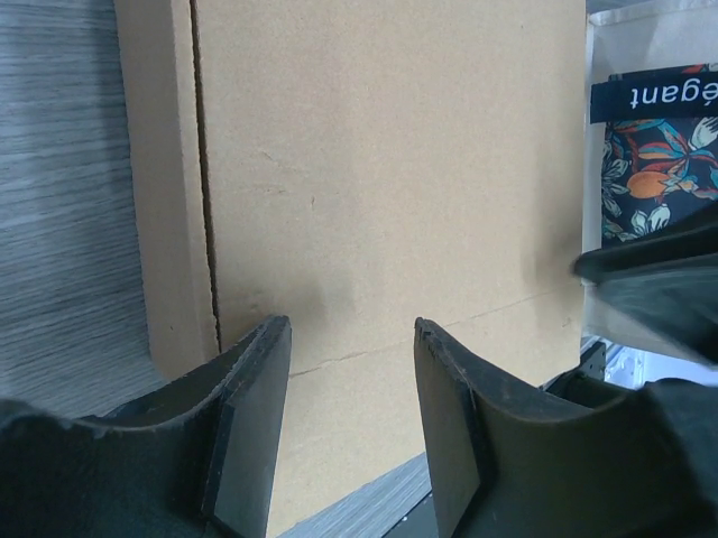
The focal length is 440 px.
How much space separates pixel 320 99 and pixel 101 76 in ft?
0.27

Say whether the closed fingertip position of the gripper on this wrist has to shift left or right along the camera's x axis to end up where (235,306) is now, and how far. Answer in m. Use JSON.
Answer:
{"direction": "left", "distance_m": 0.036}

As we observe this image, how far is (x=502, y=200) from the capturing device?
0.23 meters

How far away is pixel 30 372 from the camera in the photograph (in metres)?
0.16

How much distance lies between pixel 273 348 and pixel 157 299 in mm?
71

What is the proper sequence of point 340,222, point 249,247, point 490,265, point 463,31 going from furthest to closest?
point 490,265 → point 463,31 → point 340,222 → point 249,247

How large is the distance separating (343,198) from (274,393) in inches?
3.01

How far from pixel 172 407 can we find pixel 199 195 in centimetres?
7.5

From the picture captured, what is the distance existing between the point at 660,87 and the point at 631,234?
13.5 centimetres

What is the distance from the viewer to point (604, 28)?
407mm

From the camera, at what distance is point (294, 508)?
0.545ft

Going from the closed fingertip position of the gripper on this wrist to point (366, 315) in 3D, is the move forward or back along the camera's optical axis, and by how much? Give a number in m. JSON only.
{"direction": "forward", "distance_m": 0.029}

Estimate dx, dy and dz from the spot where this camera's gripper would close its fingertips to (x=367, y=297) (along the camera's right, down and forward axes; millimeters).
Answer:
(6, -8, 29)

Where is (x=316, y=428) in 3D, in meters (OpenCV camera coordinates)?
(-0.017, 0.060, 0.169)

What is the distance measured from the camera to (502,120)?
225 mm

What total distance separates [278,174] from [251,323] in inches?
1.96

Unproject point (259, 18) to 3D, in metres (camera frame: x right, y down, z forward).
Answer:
(-0.031, -0.079, 0.136)

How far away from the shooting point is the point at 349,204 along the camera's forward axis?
0.544ft

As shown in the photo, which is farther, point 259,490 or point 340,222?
point 340,222

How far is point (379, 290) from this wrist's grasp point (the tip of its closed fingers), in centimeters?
3.6

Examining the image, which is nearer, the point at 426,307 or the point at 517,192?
the point at 426,307

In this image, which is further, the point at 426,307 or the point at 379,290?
the point at 426,307

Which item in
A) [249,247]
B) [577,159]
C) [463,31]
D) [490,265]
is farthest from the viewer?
[577,159]

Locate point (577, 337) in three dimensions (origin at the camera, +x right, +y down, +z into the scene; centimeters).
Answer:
(15.1, 4.6, 30.5)

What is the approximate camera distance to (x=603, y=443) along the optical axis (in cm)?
4.2

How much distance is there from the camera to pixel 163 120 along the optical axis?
134mm

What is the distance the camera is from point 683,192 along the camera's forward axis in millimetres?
404
